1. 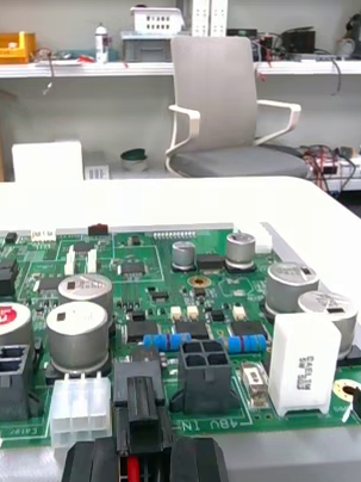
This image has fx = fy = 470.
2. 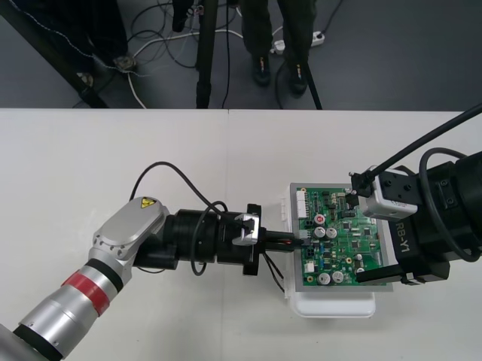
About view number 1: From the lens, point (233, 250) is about twenty centimetres away.
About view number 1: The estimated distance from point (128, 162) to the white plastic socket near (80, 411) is two hundred seventy-four centimetres.
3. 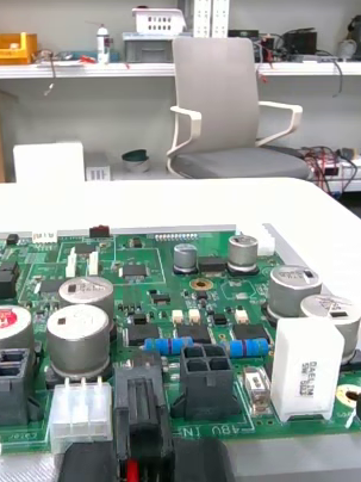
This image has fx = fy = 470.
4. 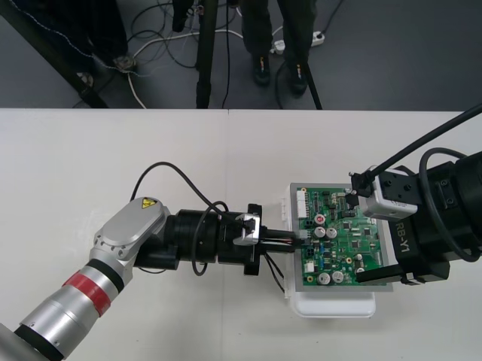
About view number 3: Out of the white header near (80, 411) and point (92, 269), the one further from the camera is point (92, 269).
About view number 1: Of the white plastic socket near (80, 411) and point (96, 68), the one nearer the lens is the white plastic socket near (80, 411).
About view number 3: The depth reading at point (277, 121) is two hundred sixty-two centimetres.
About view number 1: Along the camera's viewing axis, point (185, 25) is two hundred forty-five centimetres out.
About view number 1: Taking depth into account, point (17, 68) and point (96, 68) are thirty-seven centimetres apart.
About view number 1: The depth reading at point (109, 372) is fourteen centimetres.
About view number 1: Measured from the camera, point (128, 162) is two hundred seventy-eight centimetres away.
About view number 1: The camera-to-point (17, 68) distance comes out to two hundred seventeen centimetres.
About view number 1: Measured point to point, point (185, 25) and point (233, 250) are two hundred fifty-two centimetres apart.
